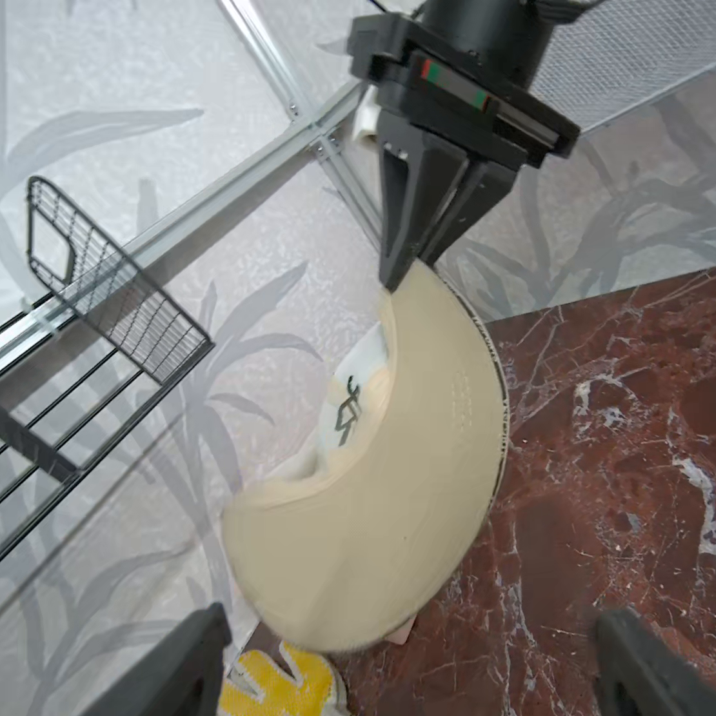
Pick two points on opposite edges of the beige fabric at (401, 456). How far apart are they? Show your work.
Actual size ≈ 15.9 cm
Edges: (272, 628), (488, 341)
Apparent size = √((488 - 272)² + (628 - 341)²) = 359 px
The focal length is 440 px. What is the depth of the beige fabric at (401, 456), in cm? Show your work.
Depth = focal length × actual size / apparent size = 440 × 15.9 / 359 = 19.5 cm
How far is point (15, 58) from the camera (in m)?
0.463
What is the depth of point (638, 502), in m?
0.367
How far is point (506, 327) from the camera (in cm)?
68.4
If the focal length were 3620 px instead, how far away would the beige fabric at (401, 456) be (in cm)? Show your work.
Depth = focal length × actual size / apparent size = 3620 × 15.9 / 359 = 160.3 cm
